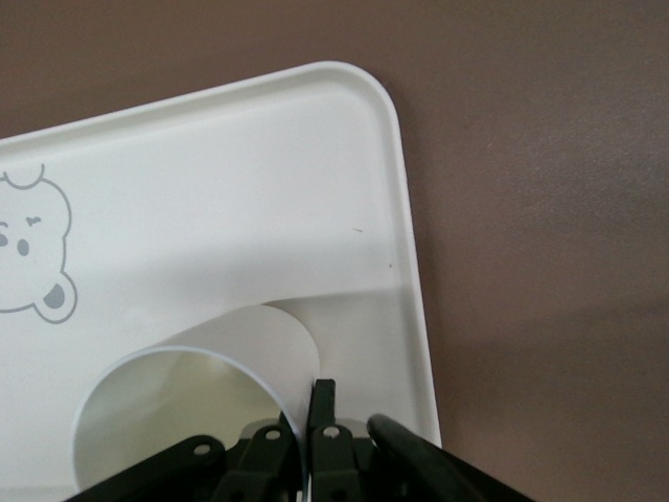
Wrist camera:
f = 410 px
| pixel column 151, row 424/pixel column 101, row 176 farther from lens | Pixel column 101, row 176 |
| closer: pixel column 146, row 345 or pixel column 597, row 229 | Pixel column 597, row 229 |
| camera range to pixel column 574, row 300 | 17.6 centimeters |
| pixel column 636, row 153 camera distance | 16.8 centimeters |
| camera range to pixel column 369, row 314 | 19.4 centimeters |
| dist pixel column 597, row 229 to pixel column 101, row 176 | 24.6 centimeters |
